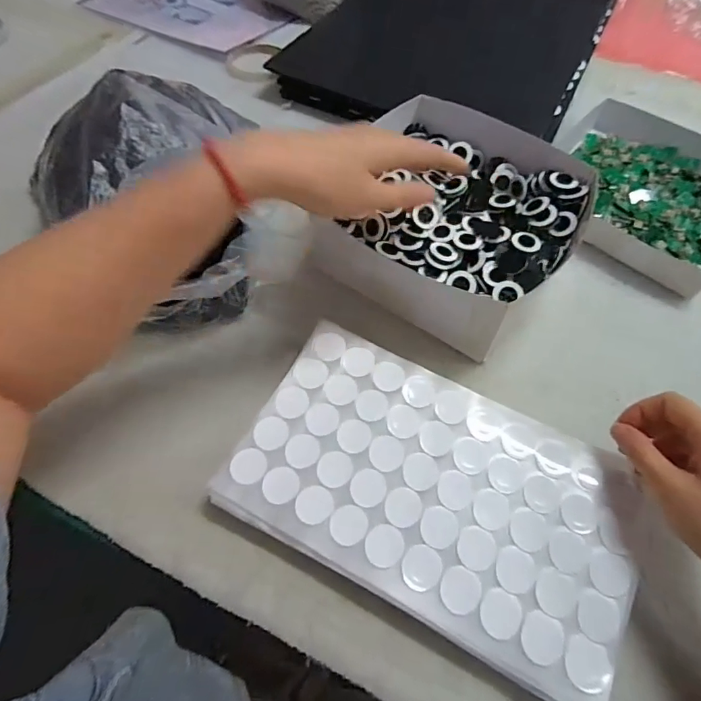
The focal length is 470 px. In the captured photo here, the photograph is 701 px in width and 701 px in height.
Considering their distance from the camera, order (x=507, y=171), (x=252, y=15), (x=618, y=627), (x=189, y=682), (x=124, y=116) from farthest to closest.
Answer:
(x=252, y=15)
(x=507, y=171)
(x=124, y=116)
(x=189, y=682)
(x=618, y=627)

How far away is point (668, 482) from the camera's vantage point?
0.301 meters

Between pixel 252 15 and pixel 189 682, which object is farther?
pixel 252 15

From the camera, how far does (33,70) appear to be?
0.684 m

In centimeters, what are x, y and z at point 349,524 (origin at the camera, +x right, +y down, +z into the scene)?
(0.1, 12.4, 34.7)

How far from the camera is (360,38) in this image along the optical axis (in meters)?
0.634

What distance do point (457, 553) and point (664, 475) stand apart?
0.149 metres

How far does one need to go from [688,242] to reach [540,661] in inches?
16.77

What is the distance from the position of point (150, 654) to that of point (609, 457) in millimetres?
364

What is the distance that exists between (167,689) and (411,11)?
2.734ft

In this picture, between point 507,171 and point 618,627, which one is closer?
point 618,627

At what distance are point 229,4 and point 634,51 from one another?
64.5 cm

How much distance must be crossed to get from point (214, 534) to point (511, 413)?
9.67 inches

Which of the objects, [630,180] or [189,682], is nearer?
[189,682]

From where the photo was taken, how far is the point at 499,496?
350 mm

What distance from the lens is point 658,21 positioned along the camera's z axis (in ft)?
2.299

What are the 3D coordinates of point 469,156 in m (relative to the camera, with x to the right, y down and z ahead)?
(0.127, -0.207, 0.477)

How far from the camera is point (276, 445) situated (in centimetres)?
37.4

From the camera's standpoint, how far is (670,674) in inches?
12.29

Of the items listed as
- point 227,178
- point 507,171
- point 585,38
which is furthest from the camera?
point 585,38

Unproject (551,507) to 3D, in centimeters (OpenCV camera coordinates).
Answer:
(15.0, 11.5, 34.5)

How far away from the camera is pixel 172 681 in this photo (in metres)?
0.337

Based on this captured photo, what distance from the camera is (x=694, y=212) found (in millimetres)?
487
